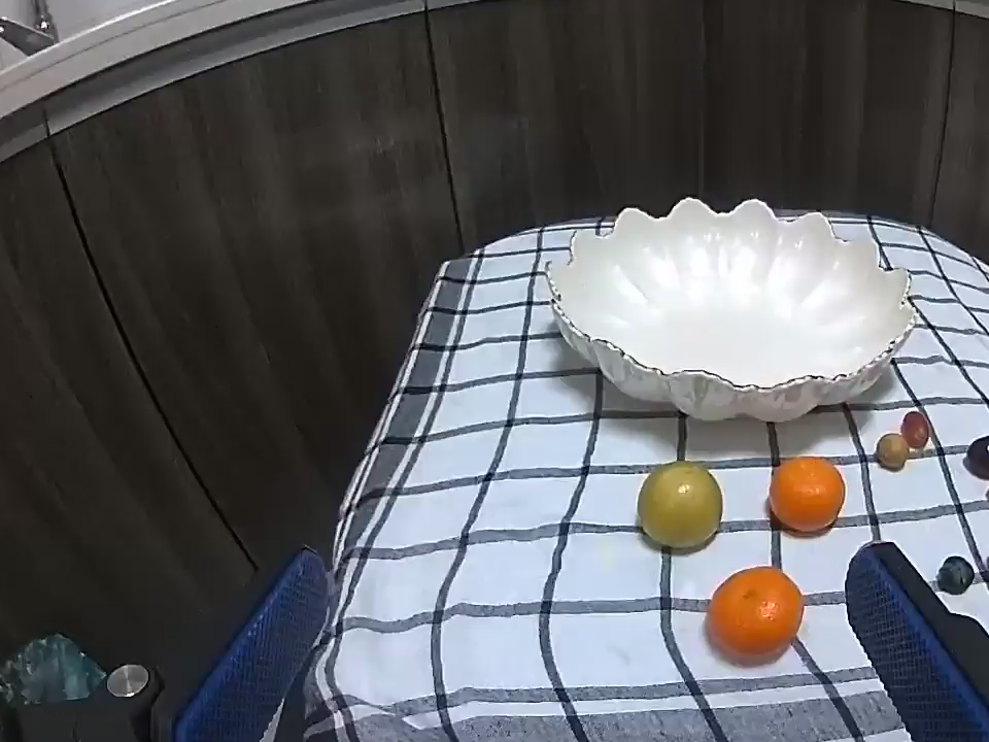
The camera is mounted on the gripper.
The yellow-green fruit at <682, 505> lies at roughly 33 centimeters from the camera.
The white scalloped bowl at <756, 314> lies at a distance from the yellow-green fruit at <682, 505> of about 26 centimeters.
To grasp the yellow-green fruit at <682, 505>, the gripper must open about 5 centimeters.
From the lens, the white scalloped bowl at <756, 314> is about 53 centimeters away.
